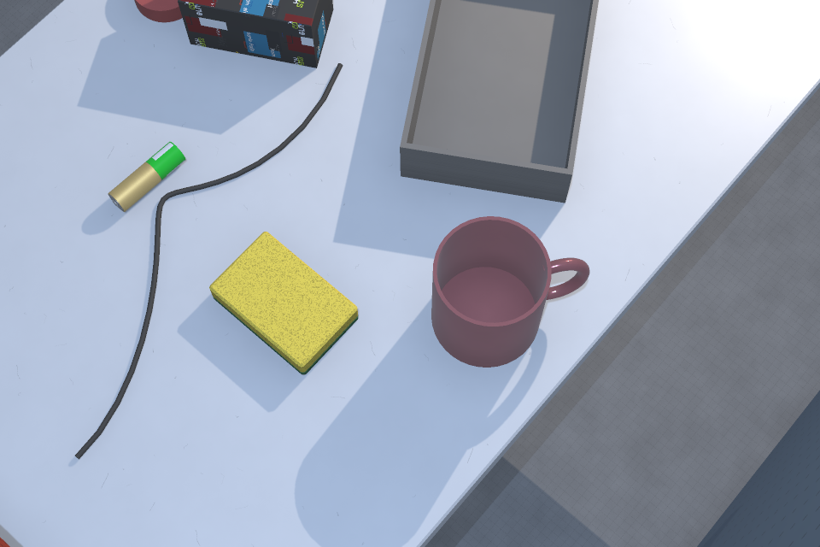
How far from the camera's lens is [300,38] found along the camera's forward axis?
1.129 metres

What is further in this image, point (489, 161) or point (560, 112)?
point (560, 112)

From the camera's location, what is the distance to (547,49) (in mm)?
1175

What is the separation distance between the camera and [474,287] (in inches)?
42.89

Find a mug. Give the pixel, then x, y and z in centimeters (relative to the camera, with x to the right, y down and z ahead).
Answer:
(494, 290), at (7.0, 1.4, 108.8)

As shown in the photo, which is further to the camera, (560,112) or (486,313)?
(560,112)

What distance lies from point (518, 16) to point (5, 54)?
1.528 ft

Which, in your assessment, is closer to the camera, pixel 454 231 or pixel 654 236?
pixel 454 231

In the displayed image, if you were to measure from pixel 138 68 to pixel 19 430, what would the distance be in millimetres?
340

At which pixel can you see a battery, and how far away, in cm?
(147, 176), 111.1 cm

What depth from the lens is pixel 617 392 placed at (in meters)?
2.042

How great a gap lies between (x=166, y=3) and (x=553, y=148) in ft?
1.215

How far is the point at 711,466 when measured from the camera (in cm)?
199.8

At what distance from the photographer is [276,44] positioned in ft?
3.762

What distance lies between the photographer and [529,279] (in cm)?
107.2

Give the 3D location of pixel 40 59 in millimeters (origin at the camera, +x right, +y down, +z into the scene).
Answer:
(-333, -193, 1176)

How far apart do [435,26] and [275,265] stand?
271 millimetres

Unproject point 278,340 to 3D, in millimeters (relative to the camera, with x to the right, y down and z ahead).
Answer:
(-106, 54, 1051)

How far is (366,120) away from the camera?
115.2cm
